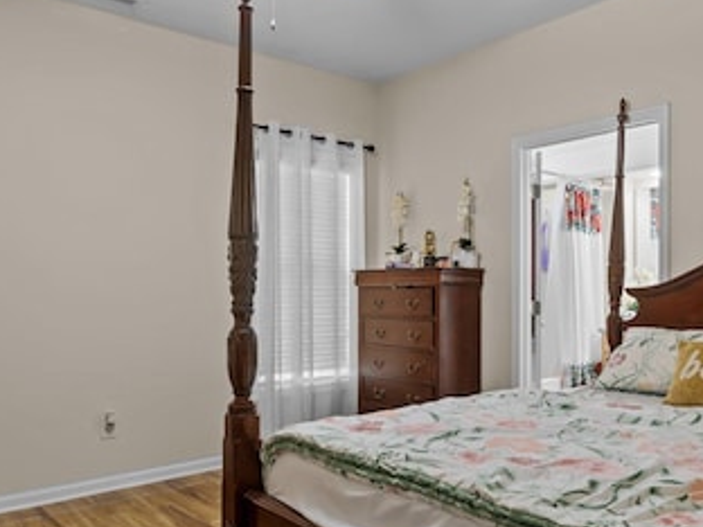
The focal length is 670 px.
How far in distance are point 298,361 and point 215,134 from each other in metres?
1.52

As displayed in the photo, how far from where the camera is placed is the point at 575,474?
1.41 metres

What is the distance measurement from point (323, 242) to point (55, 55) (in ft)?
6.19

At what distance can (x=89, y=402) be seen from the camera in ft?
12.4

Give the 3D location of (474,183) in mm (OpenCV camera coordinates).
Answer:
(795, -507, 4231)

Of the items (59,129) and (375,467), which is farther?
(59,129)

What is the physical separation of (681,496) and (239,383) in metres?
1.22

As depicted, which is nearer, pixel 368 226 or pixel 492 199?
pixel 492 199

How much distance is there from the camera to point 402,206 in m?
4.69

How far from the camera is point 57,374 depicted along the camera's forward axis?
368cm

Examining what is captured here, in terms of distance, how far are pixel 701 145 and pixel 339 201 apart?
2.44m

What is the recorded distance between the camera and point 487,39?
4.08 metres

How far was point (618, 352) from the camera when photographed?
2823mm

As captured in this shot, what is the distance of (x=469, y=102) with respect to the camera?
427 centimetres

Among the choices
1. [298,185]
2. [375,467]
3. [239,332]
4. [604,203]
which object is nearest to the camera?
[375,467]

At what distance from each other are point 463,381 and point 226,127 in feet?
6.98

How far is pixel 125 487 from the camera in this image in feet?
12.5

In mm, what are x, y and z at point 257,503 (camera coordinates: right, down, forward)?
(-253, 674, 1908)

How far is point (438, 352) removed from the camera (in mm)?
3776

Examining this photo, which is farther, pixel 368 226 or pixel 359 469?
pixel 368 226

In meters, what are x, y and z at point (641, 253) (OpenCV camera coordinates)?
(2.91, -0.10, 6.46)

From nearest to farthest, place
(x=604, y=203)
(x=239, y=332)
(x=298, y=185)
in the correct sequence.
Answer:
(x=239, y=332) < (x=298, y=185) < (x=604, y=203)

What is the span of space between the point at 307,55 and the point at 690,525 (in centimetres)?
392
